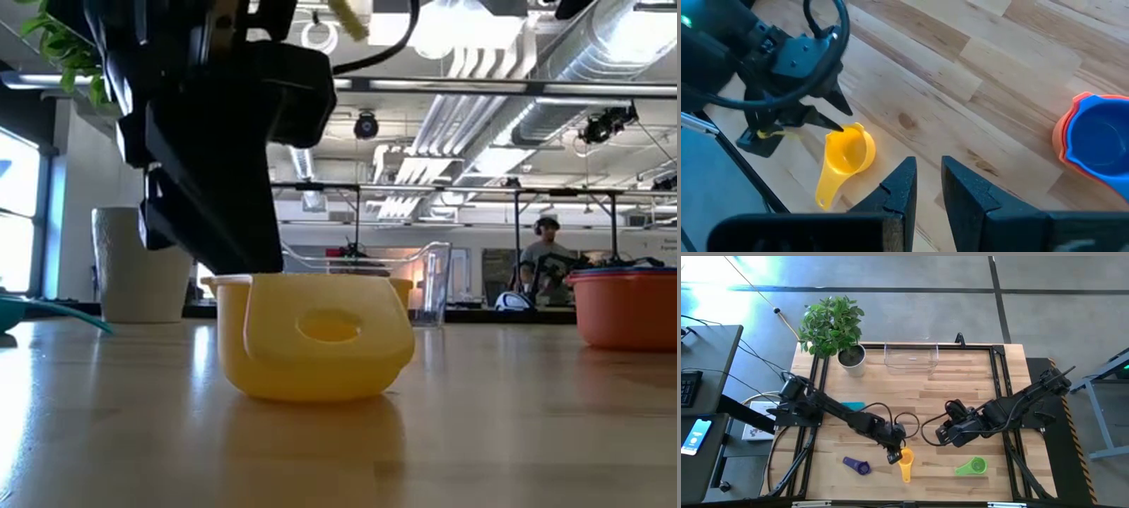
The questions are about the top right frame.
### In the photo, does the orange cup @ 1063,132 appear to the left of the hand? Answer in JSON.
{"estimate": false}

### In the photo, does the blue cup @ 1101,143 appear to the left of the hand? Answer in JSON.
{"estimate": false}

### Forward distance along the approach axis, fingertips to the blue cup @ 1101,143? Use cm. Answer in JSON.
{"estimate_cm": 12.8}

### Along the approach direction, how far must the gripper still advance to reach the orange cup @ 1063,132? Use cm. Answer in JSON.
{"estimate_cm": 11.7}

